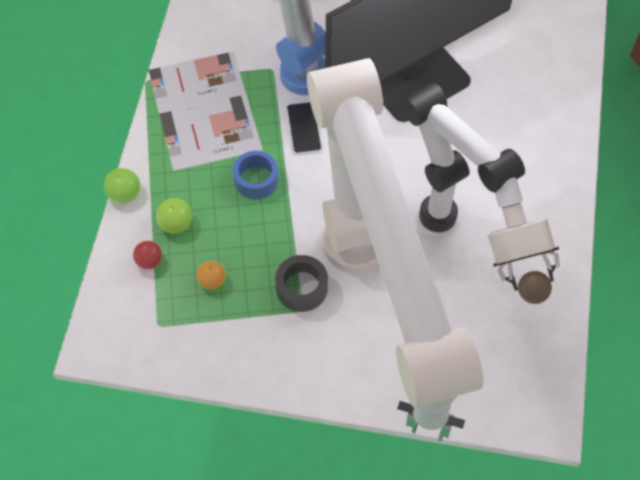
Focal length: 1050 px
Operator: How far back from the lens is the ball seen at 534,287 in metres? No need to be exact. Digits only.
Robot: 2.0
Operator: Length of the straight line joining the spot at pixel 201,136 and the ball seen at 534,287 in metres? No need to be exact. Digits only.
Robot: 0.9
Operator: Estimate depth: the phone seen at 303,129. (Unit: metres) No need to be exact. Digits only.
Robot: 2.4
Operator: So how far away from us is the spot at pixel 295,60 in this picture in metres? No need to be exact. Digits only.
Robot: 2.4
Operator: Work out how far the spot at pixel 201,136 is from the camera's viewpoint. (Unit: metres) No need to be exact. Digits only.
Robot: 2.4
